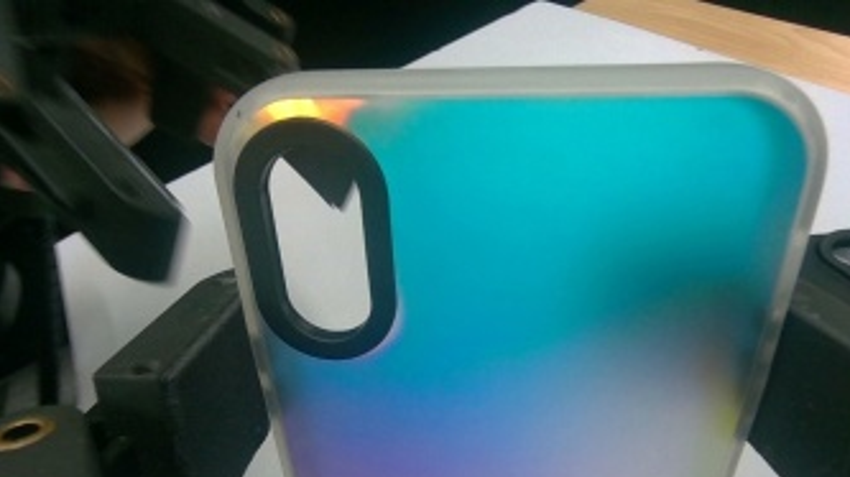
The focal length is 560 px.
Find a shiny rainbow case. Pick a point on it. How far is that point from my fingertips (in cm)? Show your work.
Where the fingertips would meet: pixel (497, 338), depth ≈ 11.2 cm
Shiny rainbow case: pixel (527, 355), depth ≈ 7.5 cm
Forward = object depth − fingertip depth = 7.5 − 11.2 = -3.7 cm
Right of the fingertips ≈ 0.1 cm
Down from the fingertips ≈ 0.0 cm
Distance = √(forward² + right² + down²) = √((-3.7)² + 0.1² + 0.0²) = 3.7 cm
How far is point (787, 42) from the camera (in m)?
0.445
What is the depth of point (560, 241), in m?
0.069
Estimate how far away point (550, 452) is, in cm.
8.1
